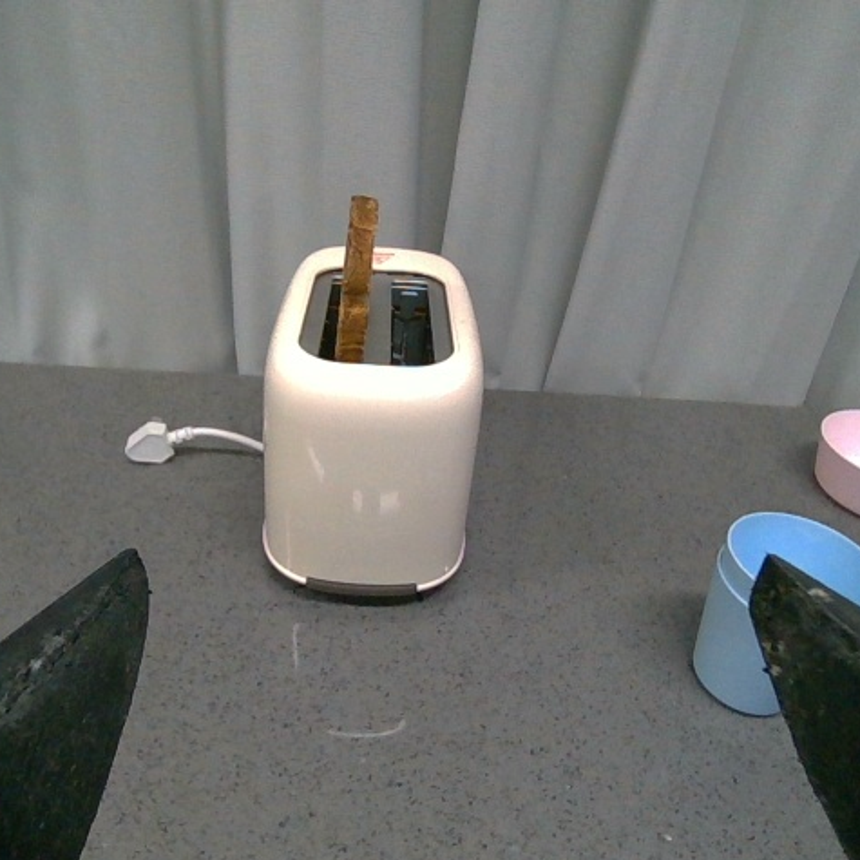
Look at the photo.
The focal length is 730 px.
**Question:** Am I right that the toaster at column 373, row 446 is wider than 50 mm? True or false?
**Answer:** true

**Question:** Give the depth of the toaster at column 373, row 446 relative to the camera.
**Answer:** The toaster at column 373, row 446 sits about 40.0 cm away.

